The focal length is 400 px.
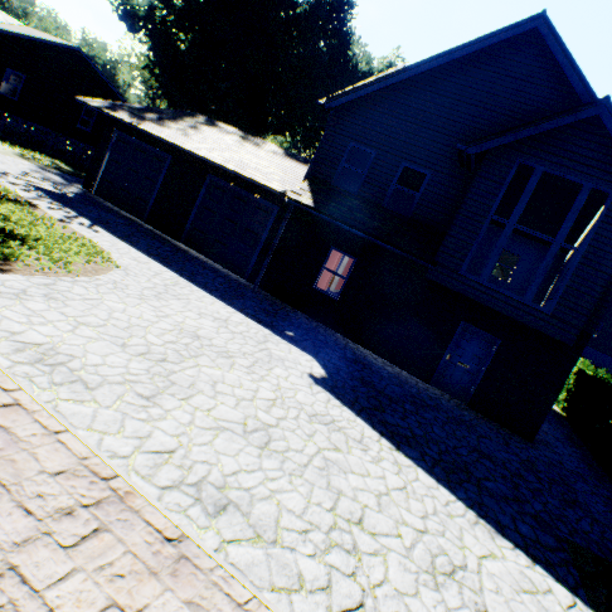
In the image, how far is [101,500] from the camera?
386cm

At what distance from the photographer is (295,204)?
12.7 m

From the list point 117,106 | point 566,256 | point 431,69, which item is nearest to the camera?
point 431,69

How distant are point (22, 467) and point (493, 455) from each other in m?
8.93

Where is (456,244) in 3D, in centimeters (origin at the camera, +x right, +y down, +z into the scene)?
(429, -176, 1111)

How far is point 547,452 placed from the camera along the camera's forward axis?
37.2 feet

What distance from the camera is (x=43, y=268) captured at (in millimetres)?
8051

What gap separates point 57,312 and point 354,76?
41343 mm

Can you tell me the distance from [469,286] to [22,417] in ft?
33.2

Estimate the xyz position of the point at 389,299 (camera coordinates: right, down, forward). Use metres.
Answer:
(2.76, -0.26, 13.05)

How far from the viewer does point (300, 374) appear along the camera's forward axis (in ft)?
28.8

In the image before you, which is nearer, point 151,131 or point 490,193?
point 490,193

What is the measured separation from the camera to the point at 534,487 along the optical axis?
8519mm

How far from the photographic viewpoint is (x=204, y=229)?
15927 mm

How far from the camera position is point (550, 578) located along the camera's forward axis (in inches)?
225

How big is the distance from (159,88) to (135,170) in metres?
32.5

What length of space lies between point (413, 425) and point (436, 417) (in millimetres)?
1442

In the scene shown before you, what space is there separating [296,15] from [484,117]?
112 ft

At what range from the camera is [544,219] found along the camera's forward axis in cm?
1890

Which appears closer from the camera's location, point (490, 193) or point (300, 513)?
point (300, 513)

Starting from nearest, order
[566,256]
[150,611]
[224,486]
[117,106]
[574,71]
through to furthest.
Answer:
1. [150,611]
2. [224,486]
3. [574,71]
4. [117,106]
5. [566,256]

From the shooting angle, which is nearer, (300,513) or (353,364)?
(300,513)

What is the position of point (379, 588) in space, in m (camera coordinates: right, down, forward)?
(0.76, 2.84, 4.27)
